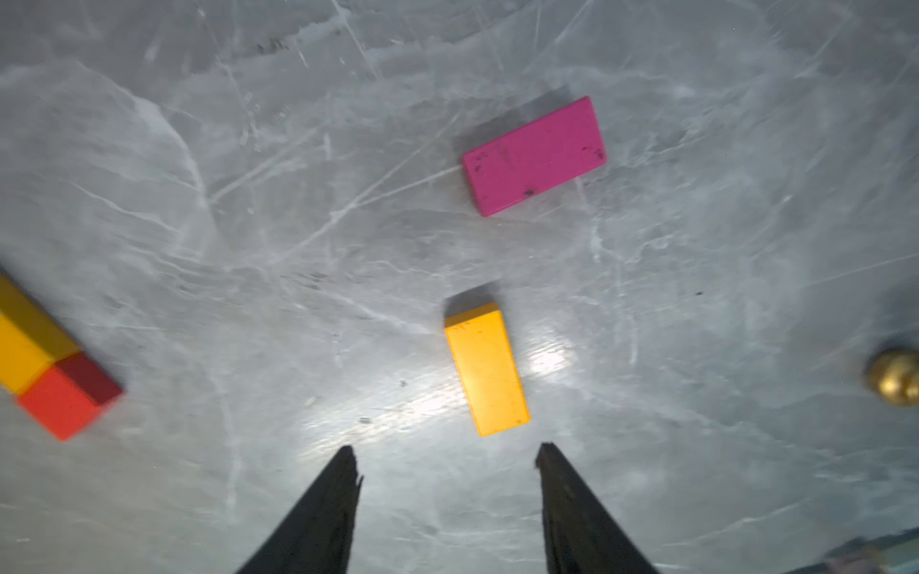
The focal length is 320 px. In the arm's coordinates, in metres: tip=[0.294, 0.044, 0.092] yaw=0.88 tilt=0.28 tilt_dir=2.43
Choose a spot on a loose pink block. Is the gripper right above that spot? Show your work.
Loose pink block: pixel (535, 155)
Going straight down, the gripper lands at: (451, 361)
Gap right in the image ≈ 0.037 m
Gap up in the image ≈ 0.092 m
Image right, in the arm's axes = (cos(yaw), sin(yaw)) = (cos(0.88), sin(0.88)) = (0.637, 0.771)
Image up, in the arm's axes = (-sin(yaw), cos(yaw)) = (-0.771, 0.637)
Move = gap right · image right + gap up · image up = 0.037 · (0.637, 0.771) + 0.092 · (-0.771, 0.637) = (-0.047, 0.087) m
Target = tip + move = (0.294, 0.044) + (-0.047, 0.087) = (0.247, 0.131) m
Length of the move = √((-0.047)² + 0.087²) = 0.099 m
Lined up (within 0.02 m)? 0.099 ≥ 0.02, so no
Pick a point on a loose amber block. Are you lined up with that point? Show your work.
Loose amber block: pixel (486, 371)
Going straight down, the gripper lands at: (451, 361)
Gap right in the image ≈ 0.018 m
Gap up in the image ≈ -0.005 m
Image right, in the arm's axes = (cos(yaw), sin(yaw)) = (cos(0.88), sin(0.88)) = (0.637, 0.771)
Image up, in the arm's axes = (-sin(yaw), cos(yaw)) = (-0.771, 0.637)
Move = gap right · image right + gap up · image up = 0.018 · (0.637, 0.771) + (-0.005) · (-0.771, 0.637) = (0.015, 0.011) m
Target = tip + move = (0.294, 0.044) + (0.015, 0.011) = (0.309, 0.055) m
Length of the move = √(0.015² + 0.011²) = 0.019 m
Lined up (within 0.02 m)? 0.019 < 0.02, so yes
